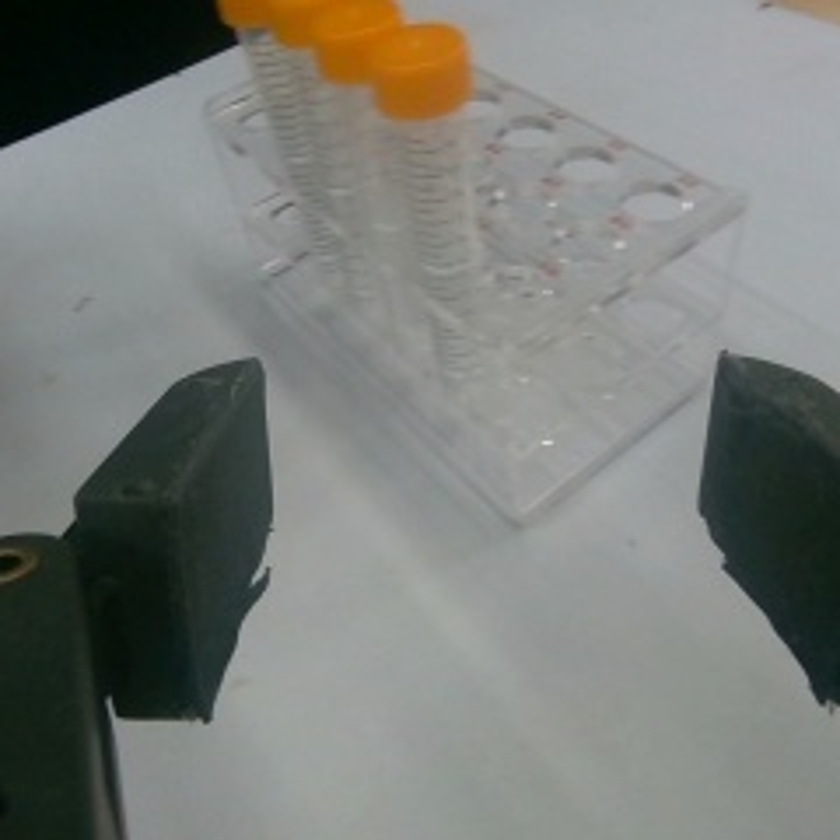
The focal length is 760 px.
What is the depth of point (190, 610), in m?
0.07
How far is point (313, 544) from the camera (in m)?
0.22
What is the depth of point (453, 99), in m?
0.15
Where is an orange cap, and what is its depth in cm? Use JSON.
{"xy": [421, 57], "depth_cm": 14.8}
